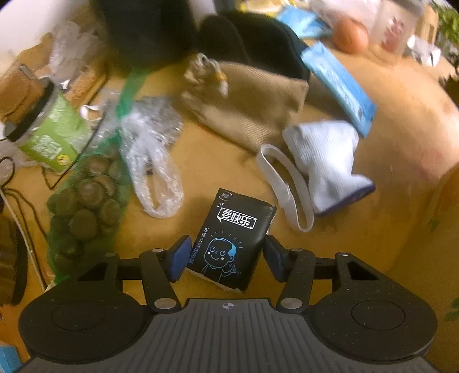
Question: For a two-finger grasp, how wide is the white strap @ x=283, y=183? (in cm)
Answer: 3.0 centimetres, roughly.

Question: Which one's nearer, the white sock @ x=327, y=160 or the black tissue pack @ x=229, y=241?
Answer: The black tissue pack is nearer the lens.

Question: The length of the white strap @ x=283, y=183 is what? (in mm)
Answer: Roughly 88 millimetres at its longest.

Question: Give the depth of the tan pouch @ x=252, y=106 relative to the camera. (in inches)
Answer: The tan pouch @ x=252, y=106 sits about 7.7 inches away.

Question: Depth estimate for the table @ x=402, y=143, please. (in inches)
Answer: Somewhere near 8.2 inches.

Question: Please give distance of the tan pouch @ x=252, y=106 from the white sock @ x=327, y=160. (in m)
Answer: Best guess: 0.089 metres.

